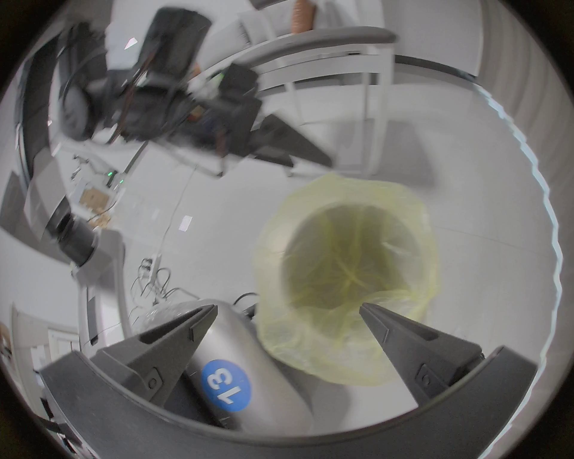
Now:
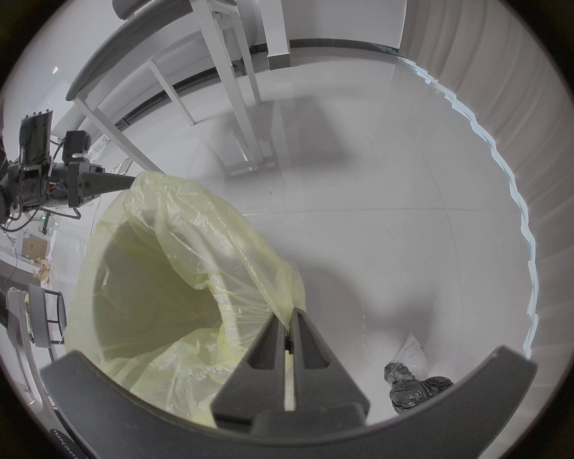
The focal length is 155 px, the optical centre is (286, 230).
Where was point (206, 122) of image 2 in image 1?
[315, 126]
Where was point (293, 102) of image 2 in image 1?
[392, 125]
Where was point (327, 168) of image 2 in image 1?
[422, 191]
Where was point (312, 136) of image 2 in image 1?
[411, 162]
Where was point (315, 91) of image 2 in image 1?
[409, 117]
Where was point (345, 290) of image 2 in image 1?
hidden
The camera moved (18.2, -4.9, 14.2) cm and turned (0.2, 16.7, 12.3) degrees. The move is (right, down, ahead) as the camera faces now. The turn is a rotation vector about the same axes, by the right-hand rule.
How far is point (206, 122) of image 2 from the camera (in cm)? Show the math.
In image 1: (315, 126)
Lens distortion: too large to triangulate
Depth by eye ≈ 56.3 cm
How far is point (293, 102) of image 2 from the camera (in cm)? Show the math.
In image 1: (392, 125)
Lens distortion: too large to triangulate
Depth by eye ≈ 52.7 cm
